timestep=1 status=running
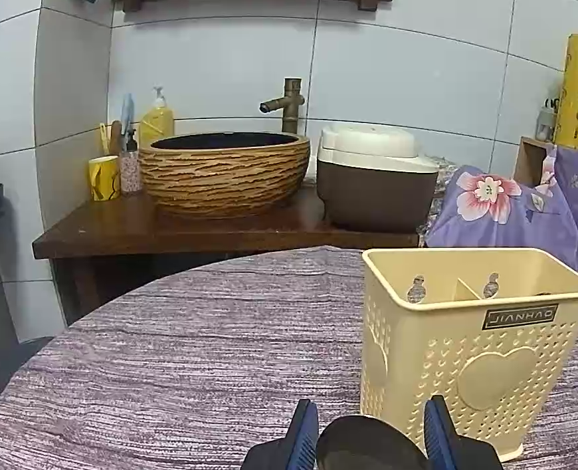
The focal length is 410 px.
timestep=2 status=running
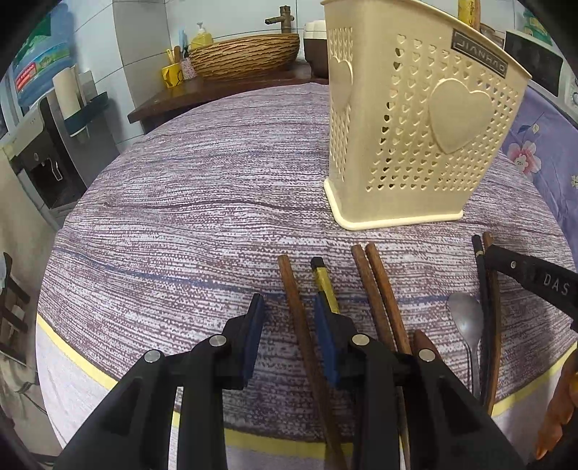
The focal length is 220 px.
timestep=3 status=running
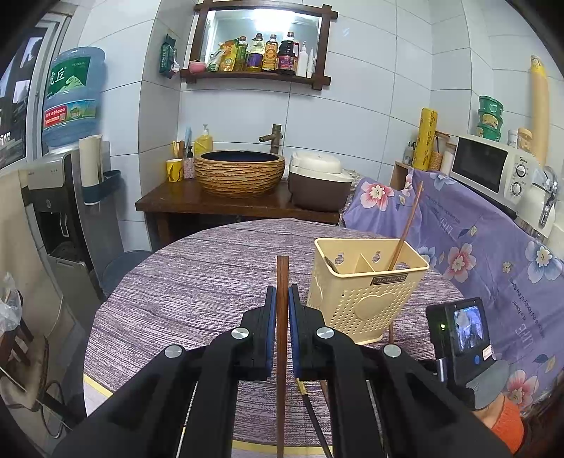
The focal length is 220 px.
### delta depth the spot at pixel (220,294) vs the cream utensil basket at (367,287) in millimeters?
145 millimetres

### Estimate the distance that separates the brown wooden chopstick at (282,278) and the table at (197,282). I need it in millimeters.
315 millimetres

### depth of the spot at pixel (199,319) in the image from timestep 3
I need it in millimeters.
308 millimetres

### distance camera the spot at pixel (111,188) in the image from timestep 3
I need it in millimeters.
604 millimetres

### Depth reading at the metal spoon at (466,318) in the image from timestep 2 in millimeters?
111 millimetres

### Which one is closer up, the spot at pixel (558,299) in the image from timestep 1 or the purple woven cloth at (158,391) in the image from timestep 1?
the spot at pixel (558,299) in the image from timestep 1

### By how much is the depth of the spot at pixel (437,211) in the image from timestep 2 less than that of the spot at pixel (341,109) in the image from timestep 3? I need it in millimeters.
849 millimetres

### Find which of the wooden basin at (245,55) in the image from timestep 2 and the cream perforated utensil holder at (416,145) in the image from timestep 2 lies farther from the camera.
the wooden basin

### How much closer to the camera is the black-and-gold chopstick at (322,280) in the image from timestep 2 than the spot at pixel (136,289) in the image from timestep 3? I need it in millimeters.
200 millimetres

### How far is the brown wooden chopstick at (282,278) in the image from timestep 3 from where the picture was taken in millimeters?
119 millimetres

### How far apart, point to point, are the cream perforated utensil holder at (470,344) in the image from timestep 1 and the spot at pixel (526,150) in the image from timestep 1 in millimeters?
1213 millimetres

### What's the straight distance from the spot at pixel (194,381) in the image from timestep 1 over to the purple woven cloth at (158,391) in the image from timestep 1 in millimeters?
36 millimetres

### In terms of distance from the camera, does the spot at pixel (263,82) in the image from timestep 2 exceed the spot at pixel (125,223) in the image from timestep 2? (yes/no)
yes

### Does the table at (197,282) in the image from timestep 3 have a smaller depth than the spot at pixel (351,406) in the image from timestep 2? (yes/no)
no

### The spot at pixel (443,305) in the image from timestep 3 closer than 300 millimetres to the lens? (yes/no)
yes

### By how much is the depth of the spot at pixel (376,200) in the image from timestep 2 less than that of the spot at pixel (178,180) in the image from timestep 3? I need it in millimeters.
817 millimetres

